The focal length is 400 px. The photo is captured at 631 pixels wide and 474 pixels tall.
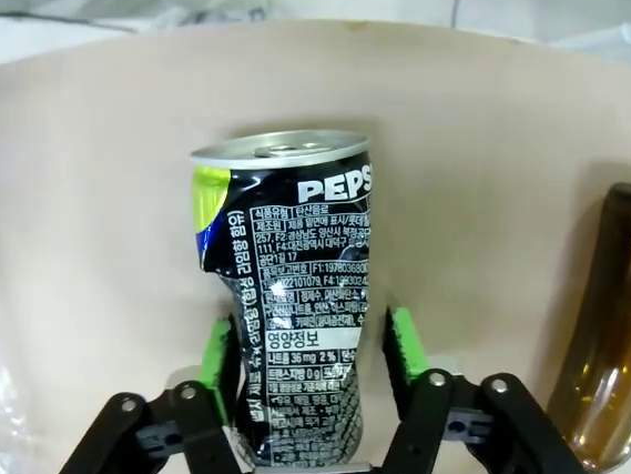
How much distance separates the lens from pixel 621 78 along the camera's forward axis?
0.12 m

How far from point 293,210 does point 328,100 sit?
49 millimetres

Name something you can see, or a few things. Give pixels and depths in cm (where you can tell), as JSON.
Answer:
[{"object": "pale bench", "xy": [79, 188], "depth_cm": 14.1}, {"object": "can", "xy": [289, 300], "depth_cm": 10.7}, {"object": "brown glass bottle", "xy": [610, 333]}]

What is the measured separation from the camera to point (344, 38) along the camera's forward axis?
122 mm

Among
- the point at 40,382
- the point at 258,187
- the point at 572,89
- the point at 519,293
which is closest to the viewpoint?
the point at 258,187

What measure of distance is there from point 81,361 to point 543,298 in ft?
0.69

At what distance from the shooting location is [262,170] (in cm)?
9.6

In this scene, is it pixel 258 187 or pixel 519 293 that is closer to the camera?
pixel 258 187

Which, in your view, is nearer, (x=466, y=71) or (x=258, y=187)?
(x=258, y=187)

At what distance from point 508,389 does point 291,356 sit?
6.2 cm

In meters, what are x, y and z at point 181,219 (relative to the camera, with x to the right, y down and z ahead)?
(-0.049, -0.007, 0.143)

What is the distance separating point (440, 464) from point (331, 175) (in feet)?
0.52

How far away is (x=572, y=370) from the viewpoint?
13.9cm

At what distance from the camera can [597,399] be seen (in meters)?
0.12

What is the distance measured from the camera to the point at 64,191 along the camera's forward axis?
0.14m

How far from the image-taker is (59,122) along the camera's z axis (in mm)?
134

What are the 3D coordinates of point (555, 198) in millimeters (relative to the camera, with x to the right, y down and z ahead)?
(90, -15, 134)

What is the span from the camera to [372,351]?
6.11 inches
